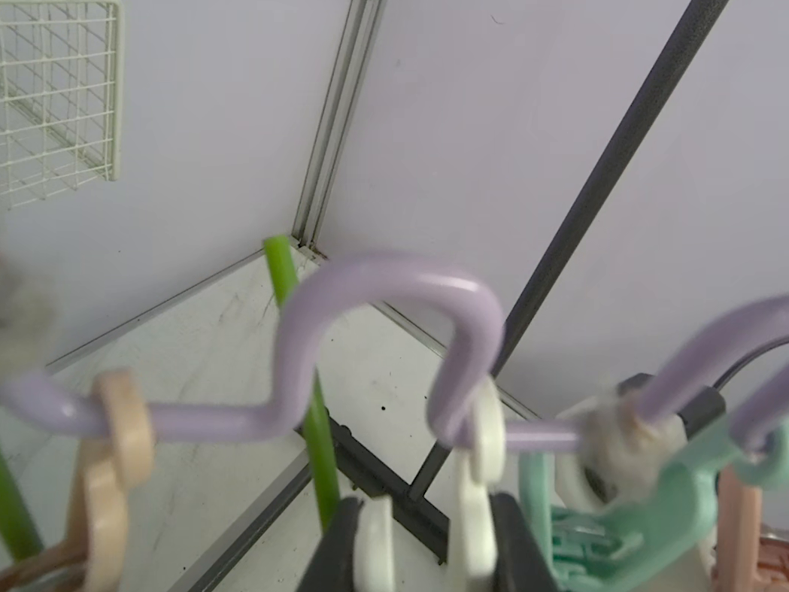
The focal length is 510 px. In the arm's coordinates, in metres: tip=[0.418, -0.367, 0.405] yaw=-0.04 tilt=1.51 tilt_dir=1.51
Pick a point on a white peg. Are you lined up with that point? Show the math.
White peg: at (473, 479)
Spot straight below the gripper: (430, 524)
Error right in the image ≈ 0.001 m
Error up in the image ≈ -0.001 m
Image right, in the arm's axes = (cos(yaw), sin(yaw)) = (cos(-0.04), sin(-0.04)) = (0.999, -0.040)
Image up, in the arm's axes = (-sin(yaw), cos(yaw)) = (0.040, 0.999)
Move = error right * image right + error up * image up = 0.001 * (0.999, -0.040) + (-0.001) * (0.040, 0.999) = (0.001, -0.001) m
Target = tip + move = (0.418, -0.367) + (0.001, -0.001) = (0.419, -0.368) m
Distance to move = sqrt(0.001^2 + (-0.001)^2) = 0.001 m
Lined up (within 0.02 m)? 0.001 < 0.02, so yes
